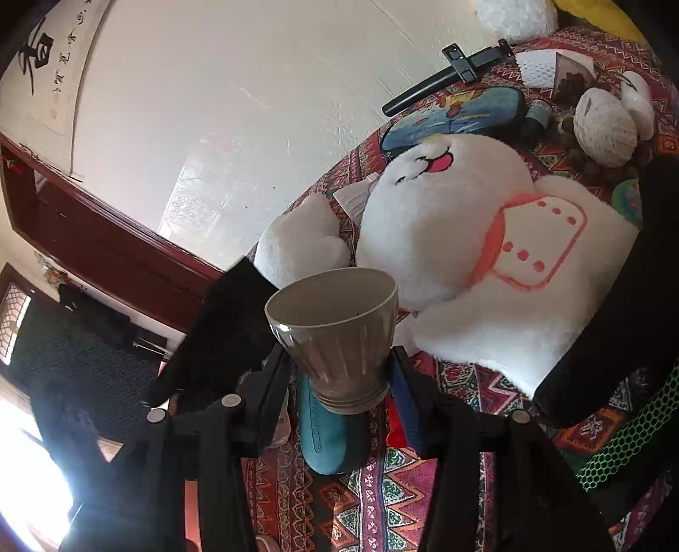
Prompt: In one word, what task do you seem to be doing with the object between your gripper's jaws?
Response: Grasping

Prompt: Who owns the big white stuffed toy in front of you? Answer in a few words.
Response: Can't tell from the photo.

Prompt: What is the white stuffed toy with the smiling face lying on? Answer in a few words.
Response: A colorful patterned cloth.

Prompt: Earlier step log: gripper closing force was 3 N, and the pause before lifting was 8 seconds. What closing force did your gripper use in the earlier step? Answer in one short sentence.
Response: The gripper closing force was 3 N.

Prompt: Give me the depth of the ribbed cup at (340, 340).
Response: Roughly 9.0 centimetres

